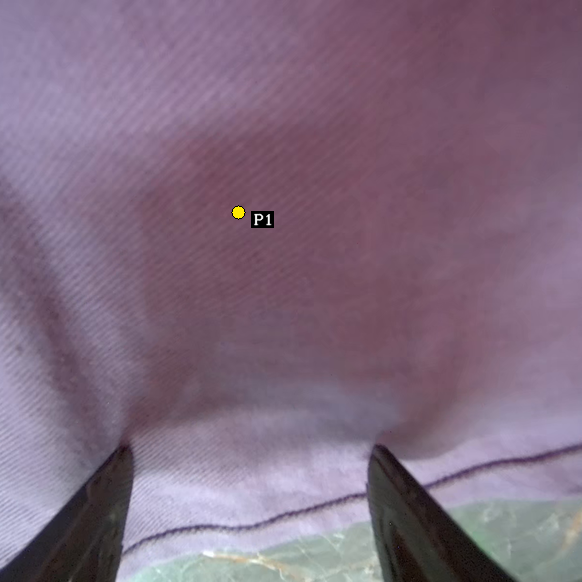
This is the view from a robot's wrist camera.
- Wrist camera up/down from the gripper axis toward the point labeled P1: up
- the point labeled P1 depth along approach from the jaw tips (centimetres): 1.1
